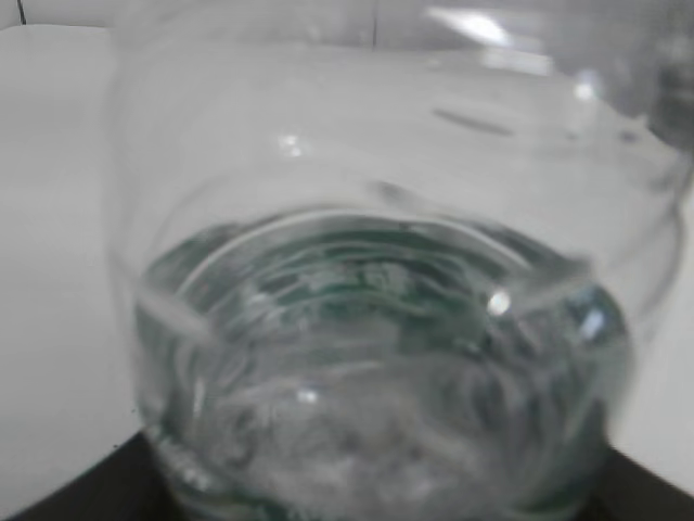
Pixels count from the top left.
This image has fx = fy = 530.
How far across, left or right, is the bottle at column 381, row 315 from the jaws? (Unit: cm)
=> 1.1 cm to the right, approximately.
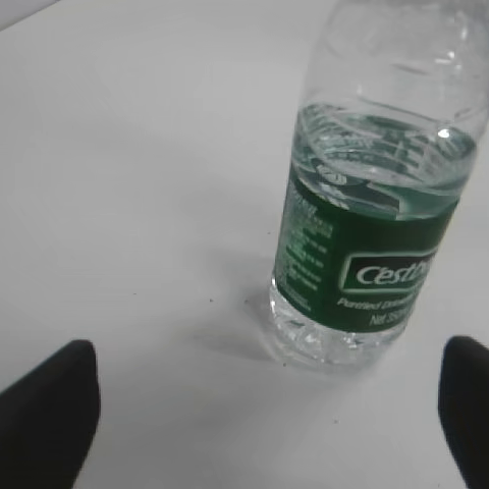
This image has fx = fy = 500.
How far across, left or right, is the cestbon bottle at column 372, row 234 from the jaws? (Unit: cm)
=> 3.3 cm to the right, approximately.
